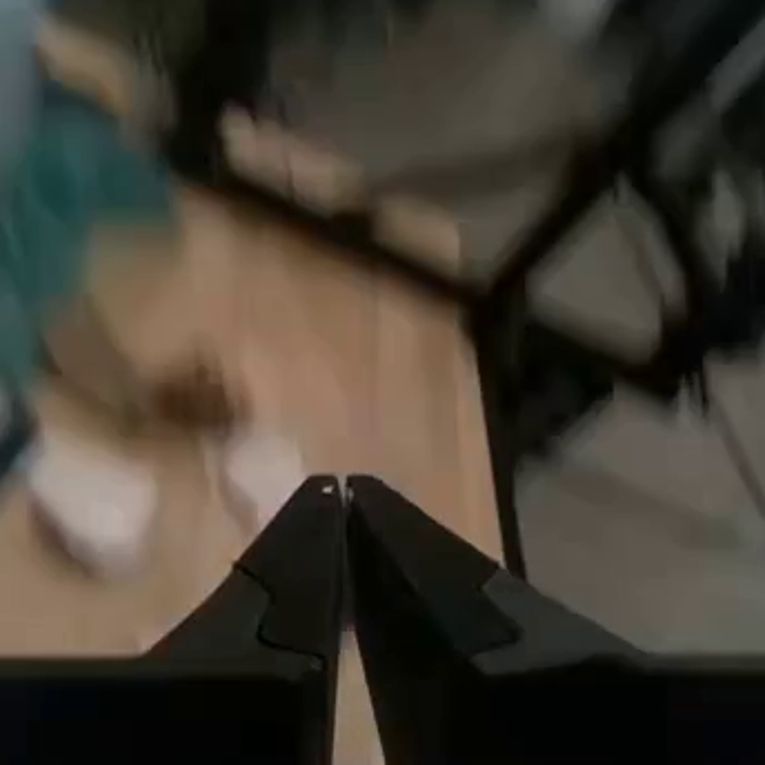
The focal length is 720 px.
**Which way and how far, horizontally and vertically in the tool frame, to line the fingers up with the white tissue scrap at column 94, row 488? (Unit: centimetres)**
left: 12.3 centimeters and down: 15.2 centimeters

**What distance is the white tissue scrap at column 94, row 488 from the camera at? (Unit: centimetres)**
roughly 43.2 centimeters

